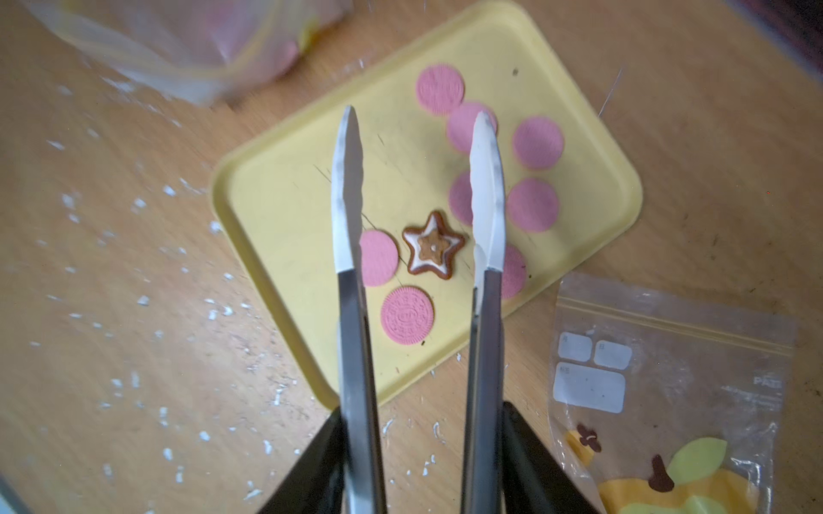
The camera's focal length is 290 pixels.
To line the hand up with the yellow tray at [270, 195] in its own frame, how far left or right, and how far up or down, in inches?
To center the yellow tray at [270, 195] on the tool axis, the gripper moves 4.9 in to the left and 0.9 in up.
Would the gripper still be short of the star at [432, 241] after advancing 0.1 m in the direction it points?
Yes.
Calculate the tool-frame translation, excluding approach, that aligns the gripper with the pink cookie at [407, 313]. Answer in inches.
The in-plane displacement from the gripper axis to the pink cookie at [407, 313] amounts to 0.3 in to the left and 2.1 in down.
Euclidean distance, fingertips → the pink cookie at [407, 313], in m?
0.134 m away.
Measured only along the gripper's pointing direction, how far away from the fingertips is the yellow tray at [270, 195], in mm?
Looks like 172 mm.
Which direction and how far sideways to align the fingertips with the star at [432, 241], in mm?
I'd say 11 mm to the right.
